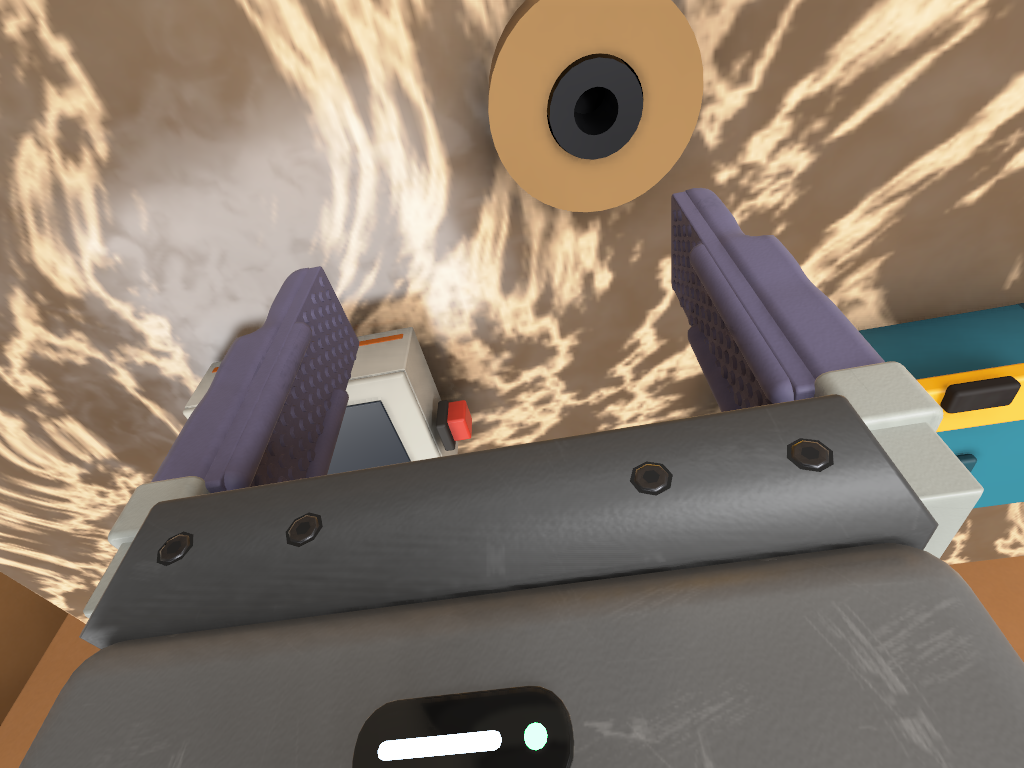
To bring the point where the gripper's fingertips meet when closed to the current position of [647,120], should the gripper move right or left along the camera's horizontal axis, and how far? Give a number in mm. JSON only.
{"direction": "right", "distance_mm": 72}

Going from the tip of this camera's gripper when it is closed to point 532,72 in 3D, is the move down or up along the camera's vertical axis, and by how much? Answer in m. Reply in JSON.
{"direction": "up", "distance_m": 0.117}

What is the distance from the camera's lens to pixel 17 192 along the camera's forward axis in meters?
0.316

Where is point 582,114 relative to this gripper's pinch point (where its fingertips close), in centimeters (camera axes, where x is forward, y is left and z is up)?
(14.5, -4.3, 11.9)

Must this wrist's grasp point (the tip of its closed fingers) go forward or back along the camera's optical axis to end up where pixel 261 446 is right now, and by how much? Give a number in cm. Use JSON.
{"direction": "back", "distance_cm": 5.1}

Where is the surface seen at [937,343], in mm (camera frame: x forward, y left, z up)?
(377, -303, 29)

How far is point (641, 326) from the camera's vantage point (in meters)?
0.394

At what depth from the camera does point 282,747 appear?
0.048 metres

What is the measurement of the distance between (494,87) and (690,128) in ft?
0.333

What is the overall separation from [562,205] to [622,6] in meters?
0.093

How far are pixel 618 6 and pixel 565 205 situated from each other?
0.092 metres

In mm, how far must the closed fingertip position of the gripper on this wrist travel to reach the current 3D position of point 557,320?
242

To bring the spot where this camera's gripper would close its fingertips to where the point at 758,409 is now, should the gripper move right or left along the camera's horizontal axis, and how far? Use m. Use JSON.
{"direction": "right", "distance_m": 0.034}

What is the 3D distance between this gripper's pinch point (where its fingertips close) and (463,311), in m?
0.234

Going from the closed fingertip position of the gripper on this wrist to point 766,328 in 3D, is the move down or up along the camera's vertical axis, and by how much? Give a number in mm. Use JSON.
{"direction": "down", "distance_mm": 21}

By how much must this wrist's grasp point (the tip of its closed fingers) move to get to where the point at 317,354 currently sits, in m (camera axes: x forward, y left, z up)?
(-0.016, 0.046, -0.023)

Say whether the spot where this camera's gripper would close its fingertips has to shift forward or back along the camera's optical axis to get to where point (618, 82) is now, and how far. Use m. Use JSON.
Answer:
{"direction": "forward", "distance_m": 0.102}

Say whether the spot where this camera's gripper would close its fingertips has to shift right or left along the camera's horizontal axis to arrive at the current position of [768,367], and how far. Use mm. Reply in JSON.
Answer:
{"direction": "right", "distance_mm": 45}

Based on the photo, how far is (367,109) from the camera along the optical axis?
29.2cm

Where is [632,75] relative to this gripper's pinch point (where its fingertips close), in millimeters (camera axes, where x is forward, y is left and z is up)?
(100, -60, 115)
